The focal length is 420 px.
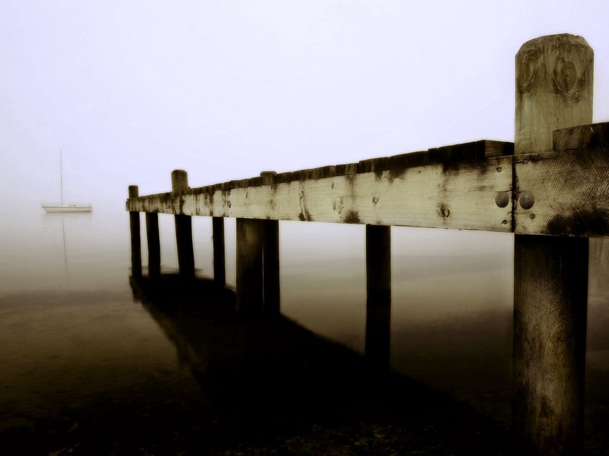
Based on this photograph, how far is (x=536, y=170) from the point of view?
1.74 meters

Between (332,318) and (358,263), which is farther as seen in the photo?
(358,263)

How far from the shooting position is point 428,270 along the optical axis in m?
10.5

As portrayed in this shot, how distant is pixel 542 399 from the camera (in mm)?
2017

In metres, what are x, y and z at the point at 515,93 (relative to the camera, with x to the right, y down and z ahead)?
(0.98, -0.62, 1.90)

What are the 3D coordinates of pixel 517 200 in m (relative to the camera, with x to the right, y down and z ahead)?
(0.95, -0.12, 1.83)

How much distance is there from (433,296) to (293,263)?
557 cm

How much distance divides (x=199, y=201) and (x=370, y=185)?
4.44 metres

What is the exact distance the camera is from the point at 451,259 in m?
12.2

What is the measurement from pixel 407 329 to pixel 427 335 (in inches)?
13.4

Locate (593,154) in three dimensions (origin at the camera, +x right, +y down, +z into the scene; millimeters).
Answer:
(1102, -281, 1550)

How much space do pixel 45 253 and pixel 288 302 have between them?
12.3 m

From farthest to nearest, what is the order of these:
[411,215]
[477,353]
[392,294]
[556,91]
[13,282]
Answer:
[13,282] → [392,294] → [477,353] → [411,215] → [556,91]

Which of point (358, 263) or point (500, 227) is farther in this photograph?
point (358, 263)

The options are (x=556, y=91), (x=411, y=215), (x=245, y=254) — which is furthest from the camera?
(x=245, y=254)

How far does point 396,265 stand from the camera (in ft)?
37.2

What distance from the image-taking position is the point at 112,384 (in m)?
4.19

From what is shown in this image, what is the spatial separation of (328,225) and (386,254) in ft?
76.8

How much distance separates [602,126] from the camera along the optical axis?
1.51 meters

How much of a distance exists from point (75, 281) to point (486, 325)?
30.0ft

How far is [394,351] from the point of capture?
16.3 ft

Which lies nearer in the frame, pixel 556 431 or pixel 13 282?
pixel 556 431

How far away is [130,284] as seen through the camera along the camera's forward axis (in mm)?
9878
